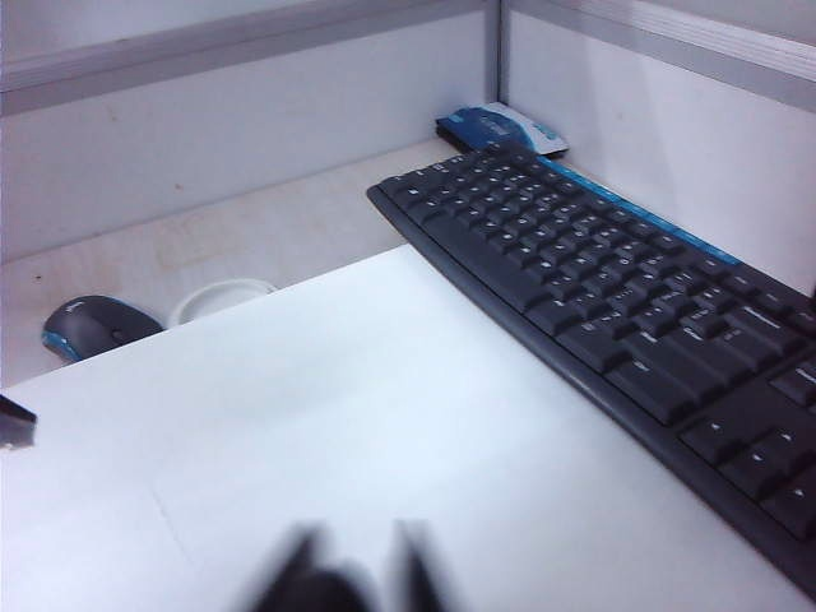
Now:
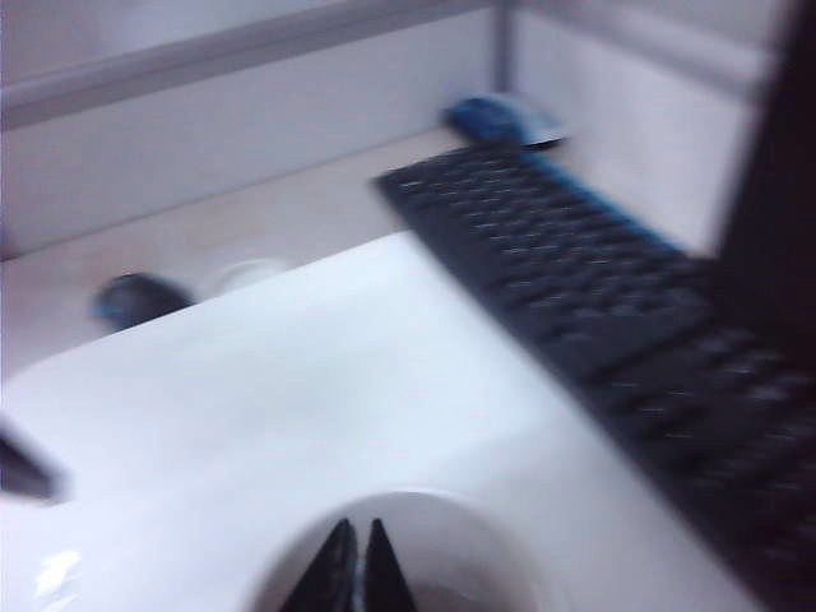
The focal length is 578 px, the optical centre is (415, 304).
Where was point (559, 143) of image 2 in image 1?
[564, 154]
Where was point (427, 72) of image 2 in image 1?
[419, 78]
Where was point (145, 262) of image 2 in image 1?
[102, 283]
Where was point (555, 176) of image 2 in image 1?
[576, 184]
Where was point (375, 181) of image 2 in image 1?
[371, 190]
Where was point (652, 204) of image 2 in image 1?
[673, 218]
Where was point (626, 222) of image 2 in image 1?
[664, 233]
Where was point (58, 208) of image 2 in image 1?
[0, 223]
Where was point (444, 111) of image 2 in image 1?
[436, 122]
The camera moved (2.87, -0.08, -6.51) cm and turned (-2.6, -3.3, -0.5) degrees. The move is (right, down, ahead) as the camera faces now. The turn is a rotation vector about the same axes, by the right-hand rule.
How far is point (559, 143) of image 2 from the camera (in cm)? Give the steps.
In image 1: (564, 154)
Lens distortion: small
Without the rotation = (564, 154) rotated by (2.6, 3.3, 0.5) degrees = (604, 124)
Disparity in x = 604 - 559 = 45 px
Pixels from centre = 604 - 415 = 189 px
Depth = (focal length * move right - pixels from centre * move ahead) / disparity = (578 * 2.87 - 189 * (-6.51)) / 45 = (1658.86 - (-1230.39)) / 45 = 2889.25 / 45 = 64.2 cm
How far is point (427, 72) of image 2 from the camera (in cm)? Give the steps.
In image 1: (419, 78)
Lens distortion: small
Without the rotation = (419, 78) rotated by (2.6, 3.3, 0.5) degrees = (455, 47)
Disparity in x = 455 - 427 = 28 px
Pixels from centre = 455 - 415 = 40 px
Depth = (focal length * move right - pixels from centre * move ahead) / disparity = (578 * 2.87 - 40 * (-6.51)) / 28 = (1658.86 - (-260.4)) / 28 = 1919.26 / 28 = 68.5 cm
